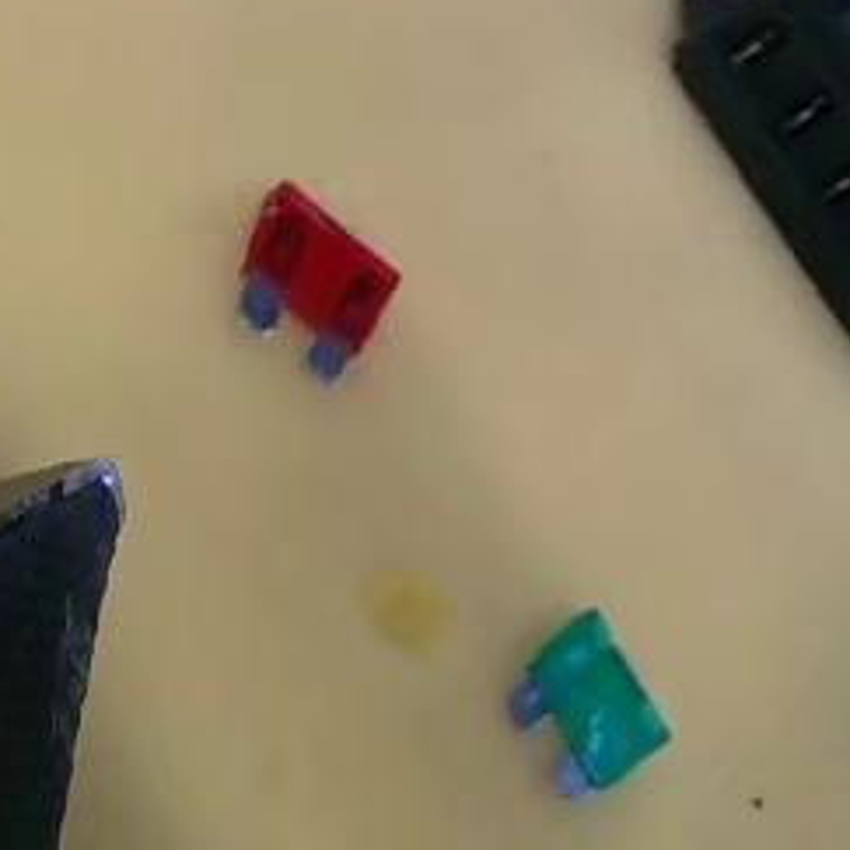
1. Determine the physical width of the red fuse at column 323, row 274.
0.017 m.
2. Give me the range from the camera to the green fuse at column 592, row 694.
0.151 m.
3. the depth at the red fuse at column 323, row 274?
0.149 m.
